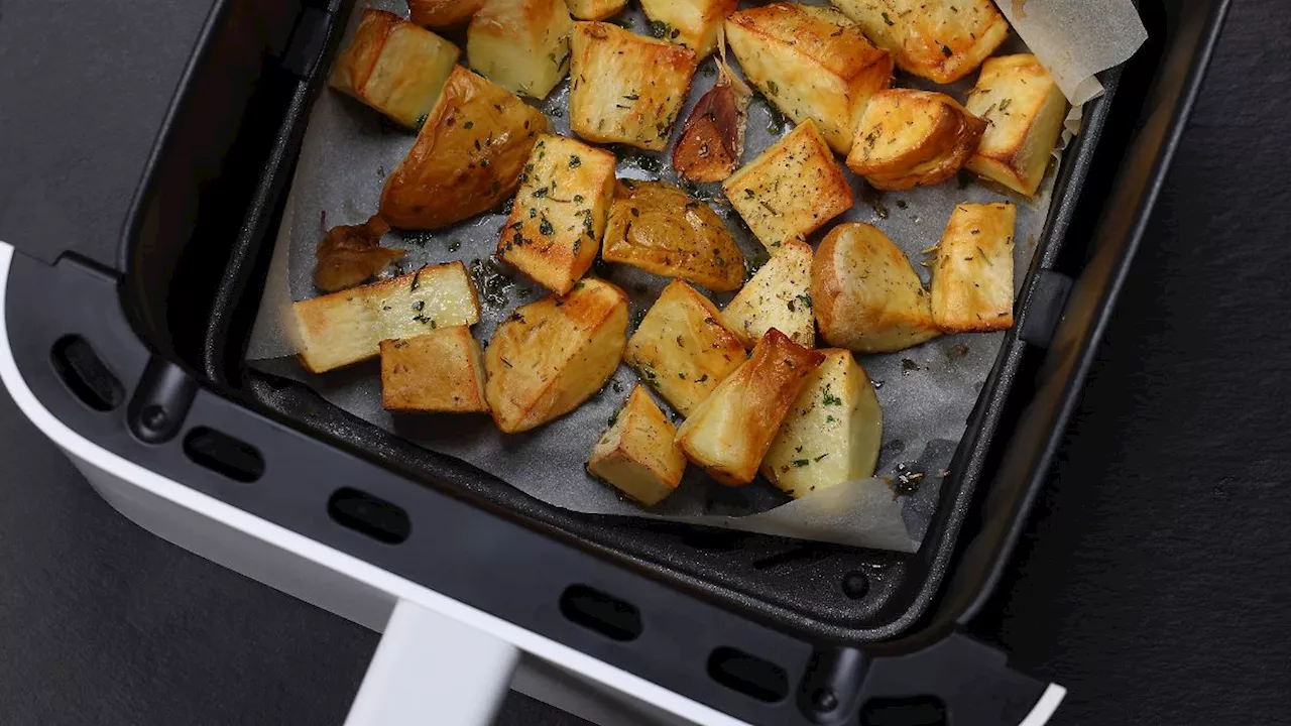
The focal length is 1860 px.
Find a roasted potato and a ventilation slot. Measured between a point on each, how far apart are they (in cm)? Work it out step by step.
Roasted potato: at (382, 314), depth ≈ 56.6 cm
Ventilation slot: at (600, 612), depth ≈ 47.9 cm
Difference in the image plane ≈ 10.5 cm
Depth difference = 56.6 - 47.9 = 8.7 cm
Straight-line distance = √(difference in the image plane² + depth difference²) = √(10.5² + 8.7²) = 13.6 cm
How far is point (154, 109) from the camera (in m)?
0.482
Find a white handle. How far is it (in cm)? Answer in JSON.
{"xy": [433, 674], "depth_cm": 45.2}
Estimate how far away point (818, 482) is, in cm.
55.3
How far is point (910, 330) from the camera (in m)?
0.568
